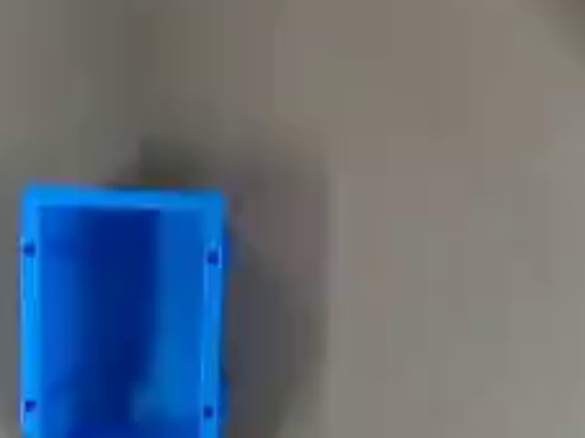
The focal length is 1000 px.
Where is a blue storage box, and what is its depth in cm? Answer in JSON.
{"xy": [119, 264], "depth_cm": 63.2}
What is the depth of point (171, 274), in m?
0.634
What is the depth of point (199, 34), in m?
0.616
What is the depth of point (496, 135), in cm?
62.6
